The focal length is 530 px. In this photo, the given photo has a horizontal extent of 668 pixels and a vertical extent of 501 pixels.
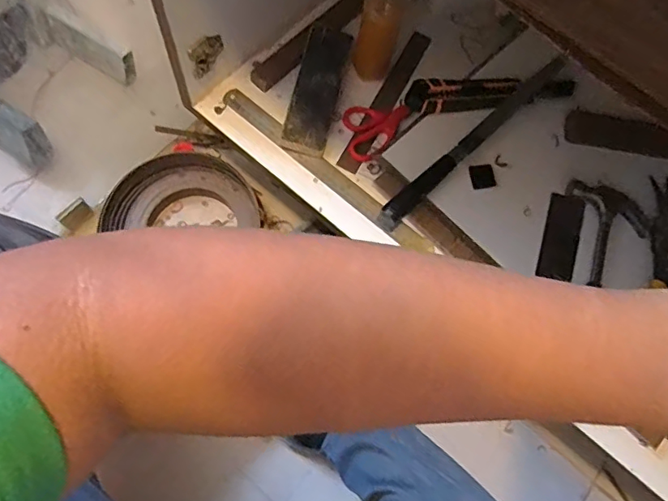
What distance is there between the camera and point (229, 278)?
191 millimetres

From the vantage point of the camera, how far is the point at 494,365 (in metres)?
0.209

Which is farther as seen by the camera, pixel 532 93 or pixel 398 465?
pixel 532 93

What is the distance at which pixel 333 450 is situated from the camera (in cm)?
62.0

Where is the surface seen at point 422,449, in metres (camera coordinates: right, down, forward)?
(0.098, 0.221, 0.591)

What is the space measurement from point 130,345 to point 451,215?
1.673 feet

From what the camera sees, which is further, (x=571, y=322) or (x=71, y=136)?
(x=71, y=136)

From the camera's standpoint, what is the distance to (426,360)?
204 mm

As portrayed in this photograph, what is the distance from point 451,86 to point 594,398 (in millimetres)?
545

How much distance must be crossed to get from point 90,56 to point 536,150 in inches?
28.57

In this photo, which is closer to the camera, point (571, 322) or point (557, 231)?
point (571, 322)

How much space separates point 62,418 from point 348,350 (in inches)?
3.82

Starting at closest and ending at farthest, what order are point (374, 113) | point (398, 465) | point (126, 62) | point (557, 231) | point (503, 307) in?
point (503, 307) → point (398, 465) → point (557, 231) → point (374, 113) → point (126, 62)

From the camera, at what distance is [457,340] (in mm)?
204

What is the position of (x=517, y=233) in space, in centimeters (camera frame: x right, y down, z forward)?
(22.0, -2.0, 63.9)

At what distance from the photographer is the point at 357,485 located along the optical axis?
1.951 ft

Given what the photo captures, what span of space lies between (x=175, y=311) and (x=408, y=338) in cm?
8.5

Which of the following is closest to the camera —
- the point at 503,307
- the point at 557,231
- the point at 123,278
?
the point at 123,278

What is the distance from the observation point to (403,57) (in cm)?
77.0

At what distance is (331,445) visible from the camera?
24.46 inches

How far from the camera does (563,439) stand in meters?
0.751

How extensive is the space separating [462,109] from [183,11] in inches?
13.97

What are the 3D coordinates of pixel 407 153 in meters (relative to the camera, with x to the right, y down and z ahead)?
(0.092, -0.122, 0.669)
